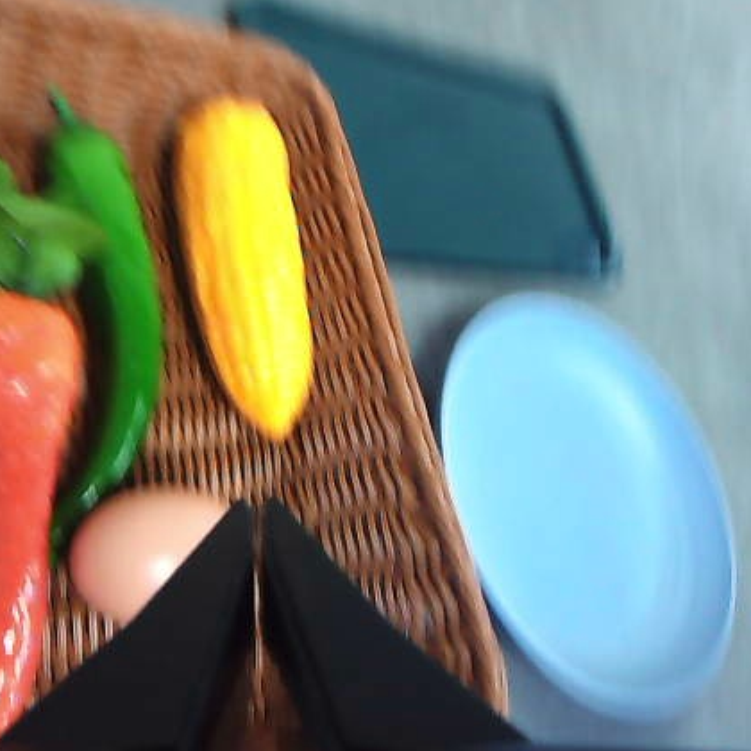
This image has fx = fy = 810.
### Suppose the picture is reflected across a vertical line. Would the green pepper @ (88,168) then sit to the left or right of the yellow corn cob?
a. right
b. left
a

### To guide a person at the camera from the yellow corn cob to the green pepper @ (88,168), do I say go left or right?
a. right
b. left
b

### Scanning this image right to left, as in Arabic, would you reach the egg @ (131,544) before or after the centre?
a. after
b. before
a

